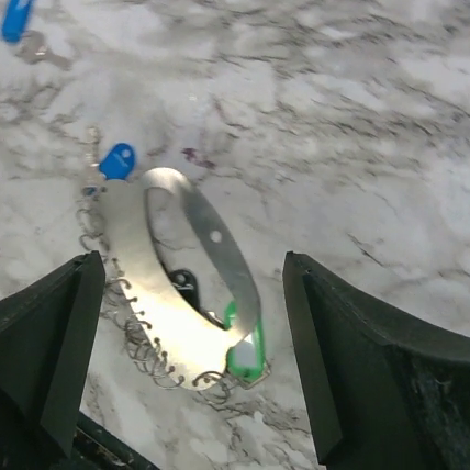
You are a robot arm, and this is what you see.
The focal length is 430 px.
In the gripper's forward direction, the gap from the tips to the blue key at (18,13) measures 0.250 meters.
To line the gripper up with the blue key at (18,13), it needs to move 0.141 meters left.
